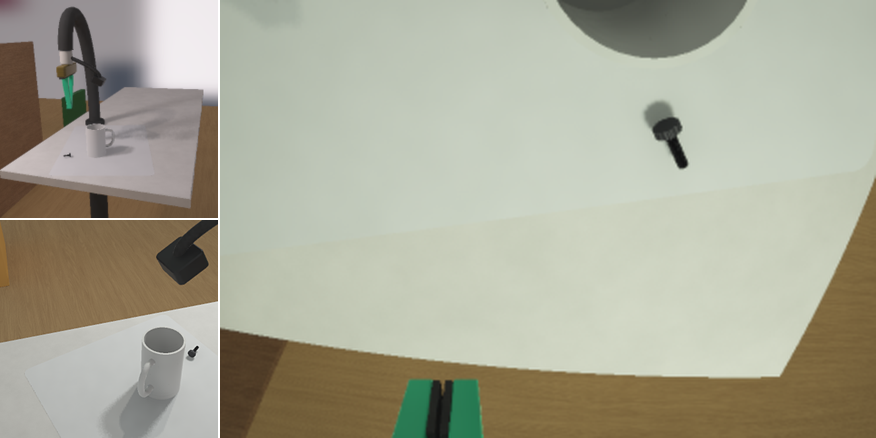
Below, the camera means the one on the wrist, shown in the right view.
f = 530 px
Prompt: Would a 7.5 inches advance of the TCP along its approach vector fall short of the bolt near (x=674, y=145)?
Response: no

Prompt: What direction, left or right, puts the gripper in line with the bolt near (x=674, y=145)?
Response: right

